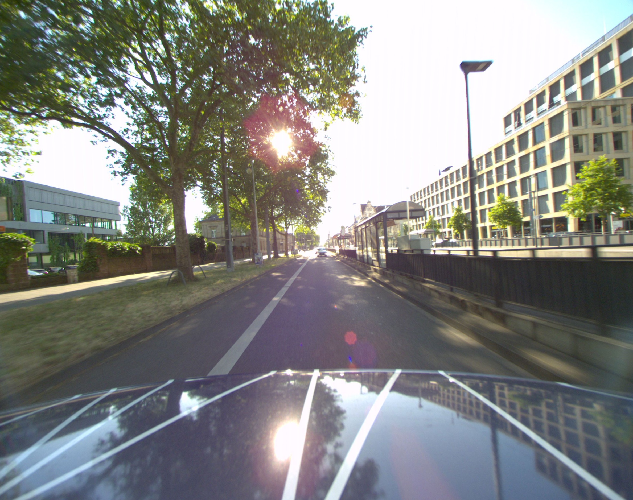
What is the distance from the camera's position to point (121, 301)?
8.32 m

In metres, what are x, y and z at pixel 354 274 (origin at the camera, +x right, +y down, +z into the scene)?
(2.17, 1.38, 13.63)

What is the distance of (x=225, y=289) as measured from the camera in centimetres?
973

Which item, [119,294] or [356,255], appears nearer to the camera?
[119,294]

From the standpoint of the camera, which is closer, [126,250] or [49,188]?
[126,250]

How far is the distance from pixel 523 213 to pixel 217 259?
51.8 m

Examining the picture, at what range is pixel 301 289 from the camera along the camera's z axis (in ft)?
31.1

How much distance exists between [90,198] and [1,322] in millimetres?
63977

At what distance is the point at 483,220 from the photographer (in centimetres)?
5230

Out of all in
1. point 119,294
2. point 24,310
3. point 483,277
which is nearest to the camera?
point 483,277

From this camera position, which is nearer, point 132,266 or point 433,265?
point 433,265

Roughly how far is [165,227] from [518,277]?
151 ft

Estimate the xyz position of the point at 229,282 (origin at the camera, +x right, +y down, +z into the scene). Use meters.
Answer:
(-4.08, 1.55, 11.37)

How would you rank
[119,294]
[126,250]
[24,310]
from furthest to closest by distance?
[126,250] > [119,294] > [24,310]

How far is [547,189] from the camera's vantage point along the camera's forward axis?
37.4 metres

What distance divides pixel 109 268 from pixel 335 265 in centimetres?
1685

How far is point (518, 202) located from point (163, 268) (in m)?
55.2

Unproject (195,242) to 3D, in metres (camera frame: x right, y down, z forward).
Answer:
(-14.90, -0.93, 30.02)

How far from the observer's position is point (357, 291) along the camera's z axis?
8.72 metres

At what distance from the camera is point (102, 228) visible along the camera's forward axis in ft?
184

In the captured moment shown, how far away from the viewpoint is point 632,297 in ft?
7.34

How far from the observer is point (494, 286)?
13.1 feet

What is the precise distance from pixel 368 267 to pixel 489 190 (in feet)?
166
